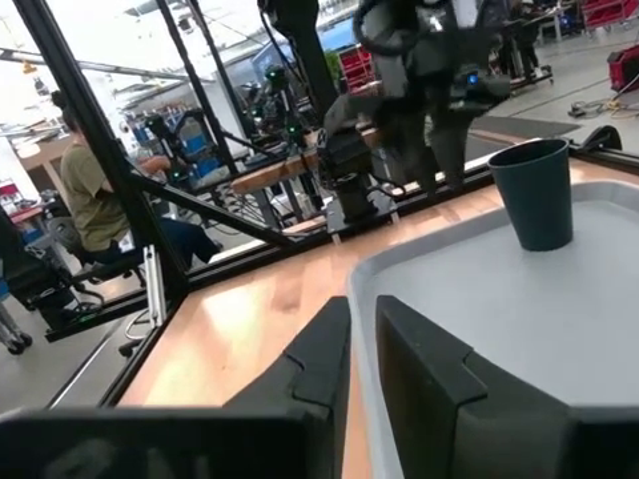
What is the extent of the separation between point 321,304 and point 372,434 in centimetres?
25.8

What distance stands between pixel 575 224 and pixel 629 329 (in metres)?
0.210

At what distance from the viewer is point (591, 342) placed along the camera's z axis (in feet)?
1.036

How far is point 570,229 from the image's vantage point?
46.5 cm

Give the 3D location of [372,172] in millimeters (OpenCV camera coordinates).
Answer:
(91, -116, 741)

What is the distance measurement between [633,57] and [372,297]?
4436 millimetres

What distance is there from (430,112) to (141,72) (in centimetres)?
470.4

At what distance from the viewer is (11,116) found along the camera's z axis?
418.8 cm

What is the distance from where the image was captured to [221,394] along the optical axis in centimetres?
44.0

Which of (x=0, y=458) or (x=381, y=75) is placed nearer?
(x=0, y=458)

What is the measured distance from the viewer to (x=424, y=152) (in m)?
0.410

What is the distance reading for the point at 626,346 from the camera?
0.299 meters

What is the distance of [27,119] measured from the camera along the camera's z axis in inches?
167.30

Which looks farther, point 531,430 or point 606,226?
point 606,226

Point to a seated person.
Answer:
(103, 186)

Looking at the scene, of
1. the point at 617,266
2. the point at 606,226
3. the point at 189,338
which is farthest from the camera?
the point at 189,338

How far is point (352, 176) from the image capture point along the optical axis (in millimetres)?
742

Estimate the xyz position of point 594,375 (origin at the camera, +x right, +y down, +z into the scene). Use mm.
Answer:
(187, 93, 286)
